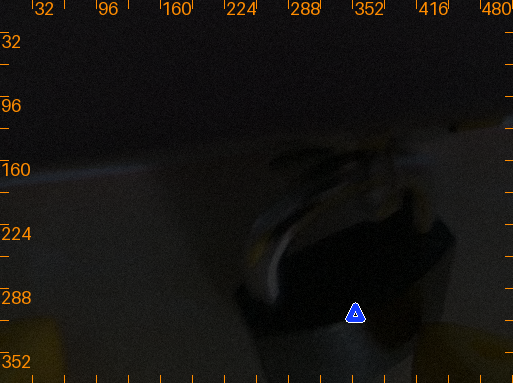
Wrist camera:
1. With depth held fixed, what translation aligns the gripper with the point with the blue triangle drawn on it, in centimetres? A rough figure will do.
Right by 2 centimetres, up by 2 centimetres
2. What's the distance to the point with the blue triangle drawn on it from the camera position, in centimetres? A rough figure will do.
About 8 centimetres
